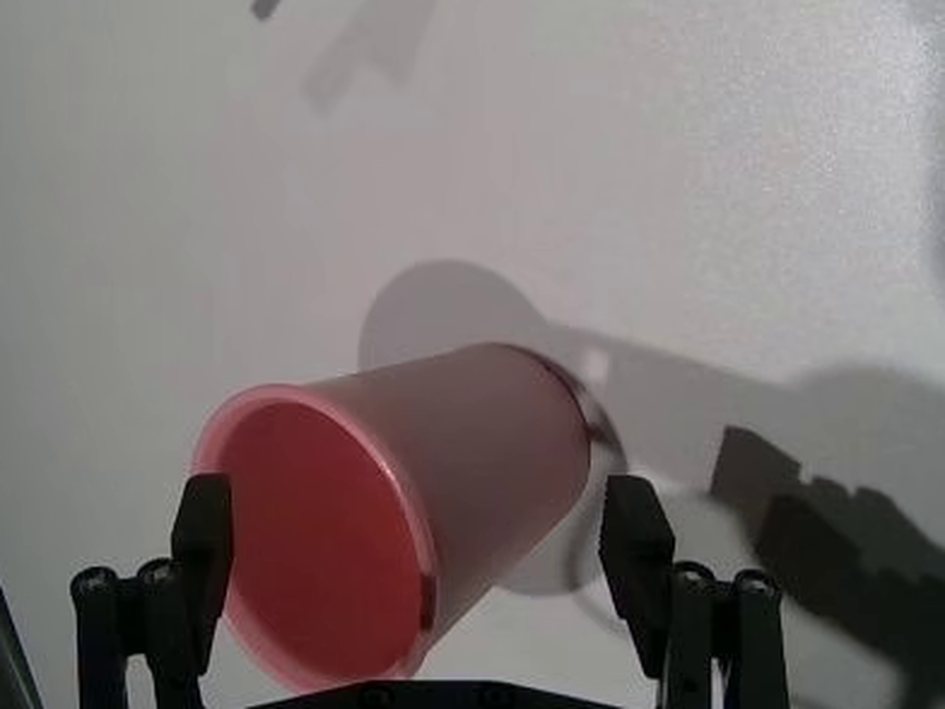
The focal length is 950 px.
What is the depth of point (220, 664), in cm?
34.7
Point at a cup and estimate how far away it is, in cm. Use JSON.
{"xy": [394, 488], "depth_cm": 17.3}
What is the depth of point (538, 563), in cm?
25.5
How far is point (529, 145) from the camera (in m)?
0.242
